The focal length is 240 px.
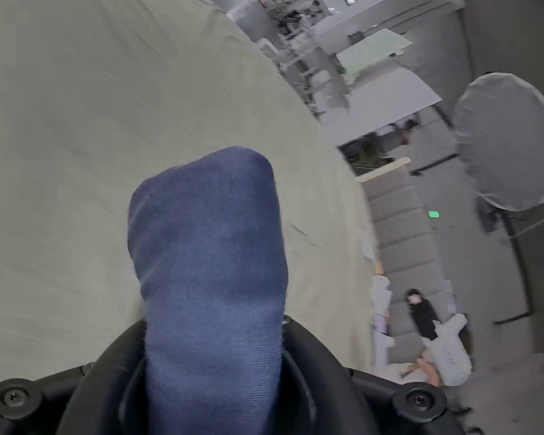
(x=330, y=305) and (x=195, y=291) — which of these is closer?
(x=195, y=291)

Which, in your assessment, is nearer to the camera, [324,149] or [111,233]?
[111,233]

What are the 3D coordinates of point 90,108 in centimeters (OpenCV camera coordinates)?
(-18.2, -11.3, 17.9)

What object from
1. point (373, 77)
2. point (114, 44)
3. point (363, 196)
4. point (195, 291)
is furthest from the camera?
point (373, 77)

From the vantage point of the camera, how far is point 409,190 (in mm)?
1325

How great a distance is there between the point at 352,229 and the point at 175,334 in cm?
95.5

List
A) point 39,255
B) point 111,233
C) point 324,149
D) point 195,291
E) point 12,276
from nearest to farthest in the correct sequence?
point 195,291, point 12,276, point 39,255, point 111,233, point 324,149

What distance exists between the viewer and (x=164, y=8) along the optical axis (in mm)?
349

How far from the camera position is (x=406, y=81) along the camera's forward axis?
2835 mm

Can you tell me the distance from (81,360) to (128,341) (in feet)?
0.395

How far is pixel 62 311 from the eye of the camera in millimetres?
121

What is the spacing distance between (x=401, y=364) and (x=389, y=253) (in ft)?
1.944

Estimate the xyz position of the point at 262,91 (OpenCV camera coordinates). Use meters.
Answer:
(-0.014, -0.357, 0.629)

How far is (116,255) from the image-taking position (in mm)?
176

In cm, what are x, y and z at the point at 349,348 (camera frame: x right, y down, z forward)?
(22.8, 35.8, 59.7)

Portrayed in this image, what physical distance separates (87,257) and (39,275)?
44mm

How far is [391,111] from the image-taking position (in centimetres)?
275.3

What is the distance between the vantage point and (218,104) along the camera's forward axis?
1.301 feet

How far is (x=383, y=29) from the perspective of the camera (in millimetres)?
3410

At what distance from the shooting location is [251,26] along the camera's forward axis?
3.048m

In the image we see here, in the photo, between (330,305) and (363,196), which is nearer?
(330,305)

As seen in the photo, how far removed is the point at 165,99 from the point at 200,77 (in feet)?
0.438

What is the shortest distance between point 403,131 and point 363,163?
1315mm
